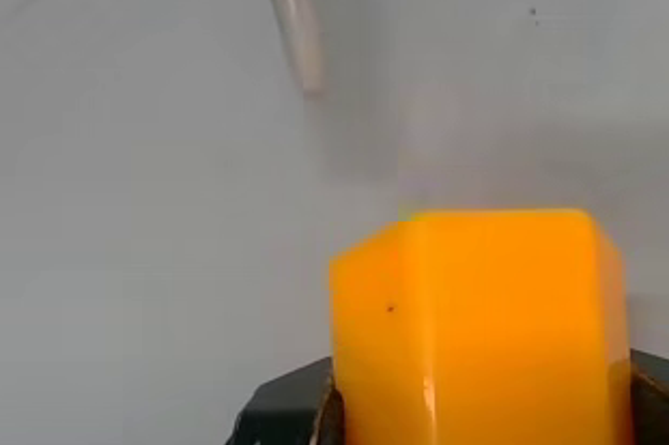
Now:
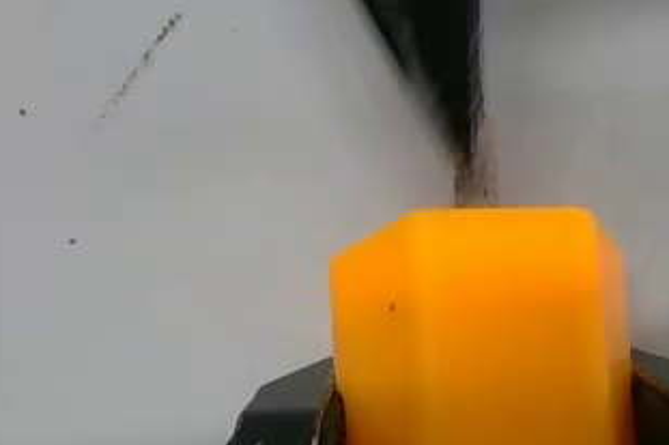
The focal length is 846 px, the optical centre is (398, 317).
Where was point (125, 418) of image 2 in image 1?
out of view
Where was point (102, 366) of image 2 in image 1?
out of view
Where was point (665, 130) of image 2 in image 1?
[515, 62]
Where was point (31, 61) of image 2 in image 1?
out of view
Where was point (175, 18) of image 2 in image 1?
out of view
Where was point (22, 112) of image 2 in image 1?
out of view
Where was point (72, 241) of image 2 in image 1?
out of view
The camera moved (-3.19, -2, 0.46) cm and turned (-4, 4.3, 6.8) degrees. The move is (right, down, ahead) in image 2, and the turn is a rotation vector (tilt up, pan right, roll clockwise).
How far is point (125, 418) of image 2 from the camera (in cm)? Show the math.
Same point in image 1: out of view, so can't triangulate
Depth by eye: about 10.3 cm
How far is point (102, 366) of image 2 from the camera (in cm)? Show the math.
Same point in image 1: out of view, so can't triangulate
Depth by eye: about 10.4 cm
